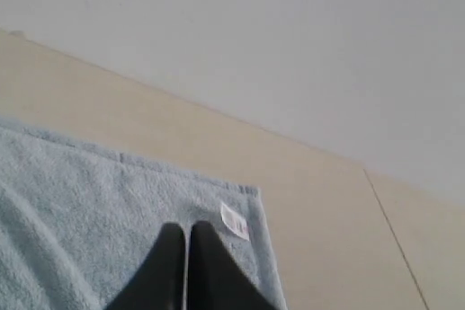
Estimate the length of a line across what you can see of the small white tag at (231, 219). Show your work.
Actual size ≈ 4.7 cm
Edges: (220, 208), (249, 236)
Size in pixels = √((249 − 220)² + (236 − 208)²) = 40 px
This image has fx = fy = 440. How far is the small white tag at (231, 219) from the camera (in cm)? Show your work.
Distance from the camera = focal length × actual size ÷ size in pixels = 440 × 4.7 ÷ 40 = 51.7 cm
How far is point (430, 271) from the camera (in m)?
0.57
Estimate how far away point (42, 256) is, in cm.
37.7
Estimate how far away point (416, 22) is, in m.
0.58
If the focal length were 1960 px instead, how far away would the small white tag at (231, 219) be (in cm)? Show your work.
Distance from the camera = focal length × actual size ÷ size in pixels = 1960 × 4.7 ÷ 40 = 230.3 cm
